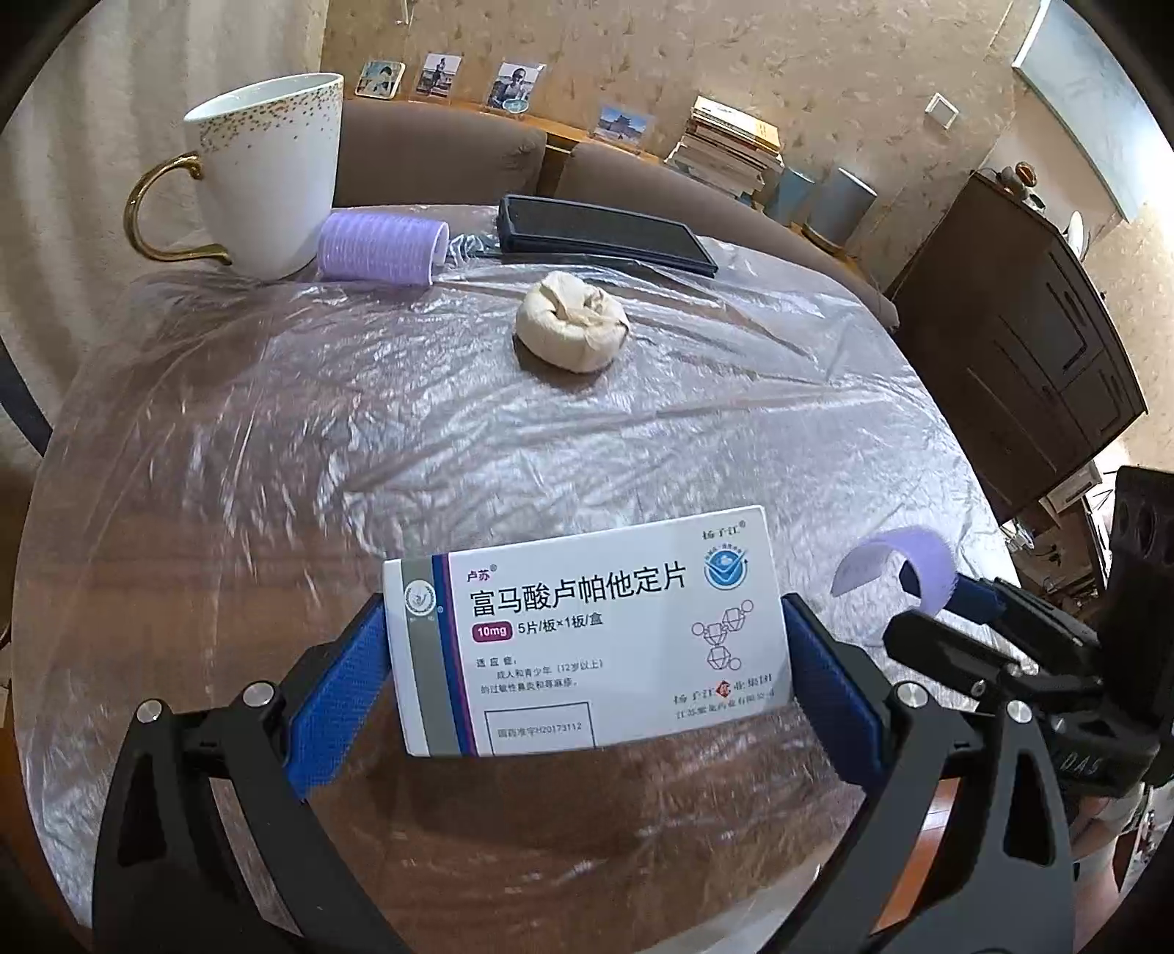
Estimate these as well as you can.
Question: Sorting the image centre and the gold-handled white mug by x descending, which comes first, the centre or the object?
A: the centre
B: the object
Answer: A

Question: Which side of the gold-handled white mug do I nudge, right or left, so it ends up farther from the middle of the image?
A: right
B: left
Answer: A

Question: If the purple hair roller tows the crumpled beige wad behind it, which way is the pair heading in the image, right or left?
A: left
B: right
Answer: A

